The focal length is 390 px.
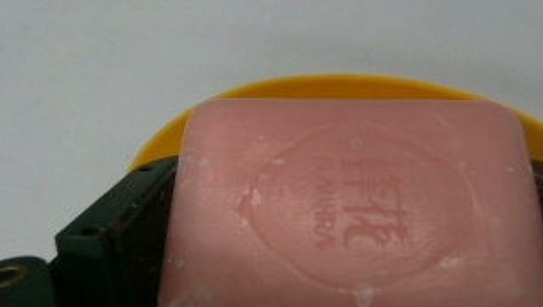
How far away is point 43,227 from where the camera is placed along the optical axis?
18.4 centimetres

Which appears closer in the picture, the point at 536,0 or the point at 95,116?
the point at 536,0

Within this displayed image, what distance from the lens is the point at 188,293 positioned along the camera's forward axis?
0.07 m

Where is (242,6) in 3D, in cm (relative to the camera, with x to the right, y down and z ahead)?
(-1.4, -7.3, 19.7)

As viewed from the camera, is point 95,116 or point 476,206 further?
point 95,116

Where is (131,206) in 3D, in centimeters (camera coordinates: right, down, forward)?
(-2.6, 1.0, 7.5)

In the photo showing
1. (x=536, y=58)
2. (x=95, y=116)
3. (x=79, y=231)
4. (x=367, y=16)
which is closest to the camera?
(x=79, y=231)

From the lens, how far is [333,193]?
0.07m

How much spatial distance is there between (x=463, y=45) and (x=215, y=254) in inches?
5.58

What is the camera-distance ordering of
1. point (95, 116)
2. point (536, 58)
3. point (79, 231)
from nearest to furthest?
point (79, 231), point (536, 58), point (95, 116)

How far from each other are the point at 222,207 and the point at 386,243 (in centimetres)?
3.2

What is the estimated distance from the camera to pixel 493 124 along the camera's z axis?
79 millimetres

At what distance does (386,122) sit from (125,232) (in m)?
0.05

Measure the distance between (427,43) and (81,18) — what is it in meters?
0.18

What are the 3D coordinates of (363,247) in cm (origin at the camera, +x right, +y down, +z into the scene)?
(1.7, 1.7, 7.0)

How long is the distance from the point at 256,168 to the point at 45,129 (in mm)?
165

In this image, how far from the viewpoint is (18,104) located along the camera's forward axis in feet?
0.70

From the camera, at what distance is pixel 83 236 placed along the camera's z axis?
66 millimetres

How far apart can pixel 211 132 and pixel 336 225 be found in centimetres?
3.3

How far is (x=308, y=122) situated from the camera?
0.08 m

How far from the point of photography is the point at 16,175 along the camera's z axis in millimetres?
198

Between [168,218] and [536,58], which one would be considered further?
[536,58]

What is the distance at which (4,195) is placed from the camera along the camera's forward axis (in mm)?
196
